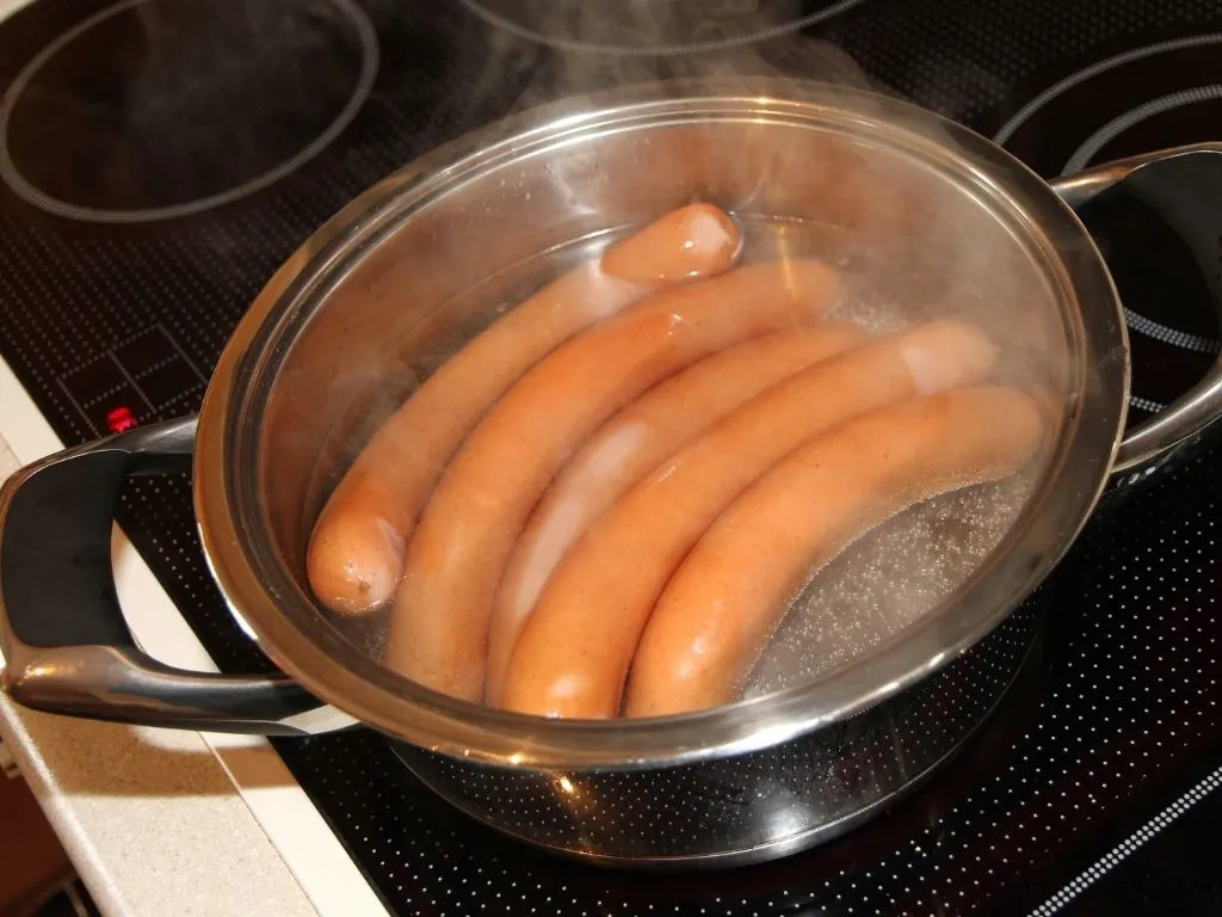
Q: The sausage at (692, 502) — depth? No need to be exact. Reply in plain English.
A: Estimated at 0.44 m.
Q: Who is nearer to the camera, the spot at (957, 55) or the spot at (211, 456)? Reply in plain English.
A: The nearer one is the spot at (211, 456).
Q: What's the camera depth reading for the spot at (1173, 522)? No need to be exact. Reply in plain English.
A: About 0.46 m from the camera.
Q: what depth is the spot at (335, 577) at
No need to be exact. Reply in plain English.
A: Approximately 0.44 m.
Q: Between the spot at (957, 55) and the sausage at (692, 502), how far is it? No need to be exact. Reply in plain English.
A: Close to 0.22 m.
